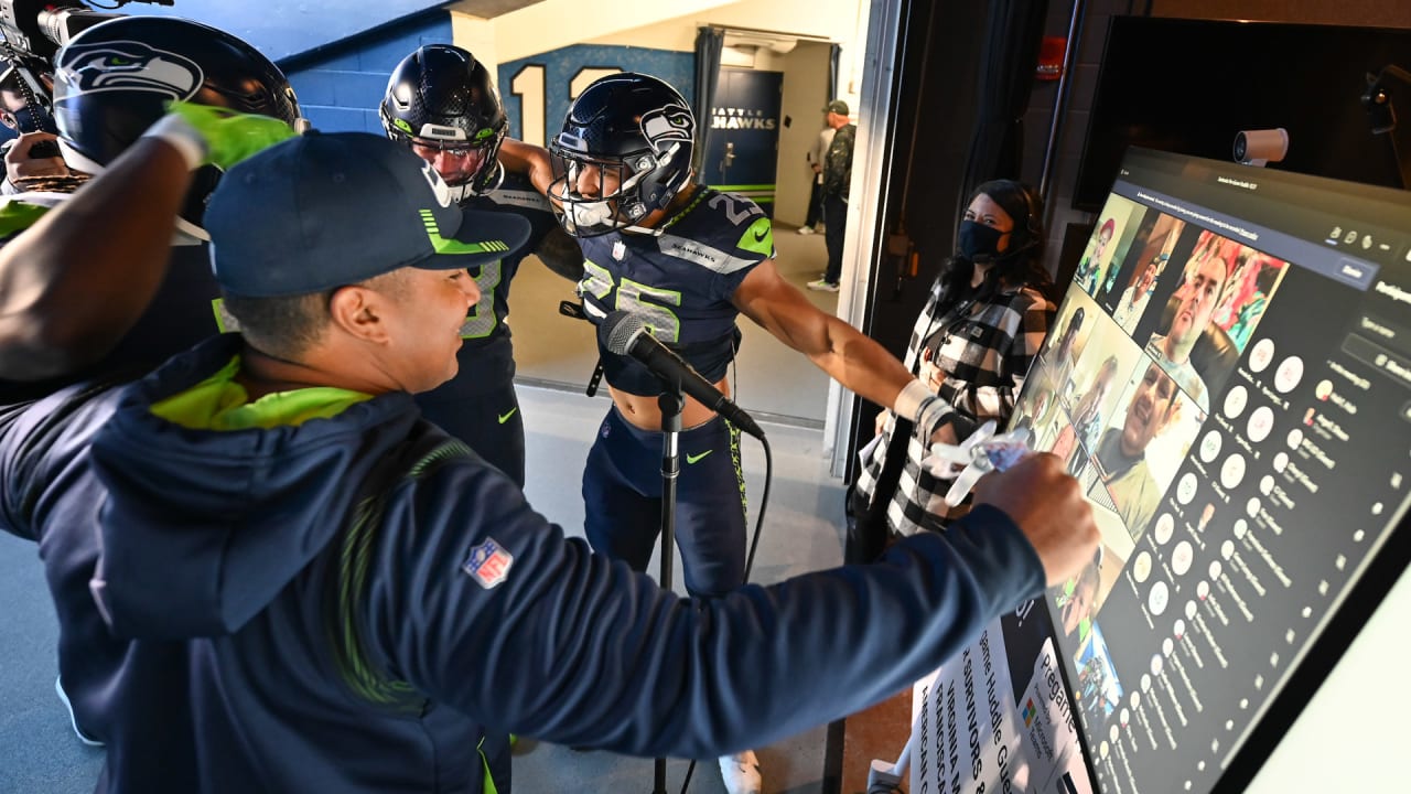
Before I do anything, I need to know how wide the navy football helmet at (150, 79) is.
A) 40.3 cm
B) 26.9 cm
Answer:
B) 26.9 cm
Can you tell me whether the navy baseball cap or the navy football helmet at (150, 79) is closer to the camera?
A) the navy baseball cap
B) the navy football helmet
Answer:
A) the navy baseball cap
Estimate the physical length of the navy baseball cap from the picture.
A) 27.5 cm
B) 49.0 cm
Answer:
A) 27.5 cm
What distance separates the navy baseball cap at (343, 217) from the navy football helmet at (150, 79)?
A) 58.0 cm
B) 32.1 cm
C) 104.6 cm
Answer:
A) 58.0 cm
